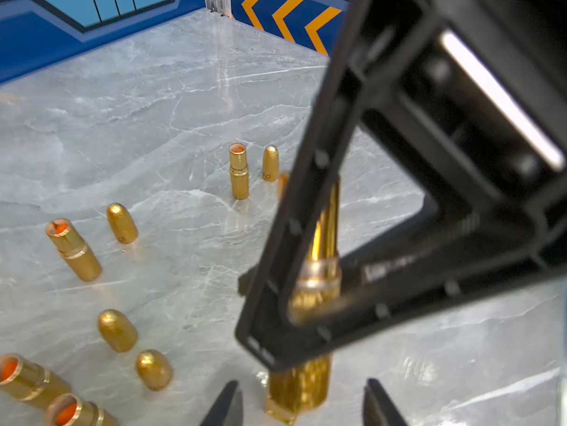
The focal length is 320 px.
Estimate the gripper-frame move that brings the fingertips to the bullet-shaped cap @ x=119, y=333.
Left by 5.2 in, down by 3.2 in, forward by 4.1 in
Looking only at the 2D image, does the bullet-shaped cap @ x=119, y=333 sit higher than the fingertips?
Yes
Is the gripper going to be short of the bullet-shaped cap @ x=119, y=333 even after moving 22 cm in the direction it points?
No
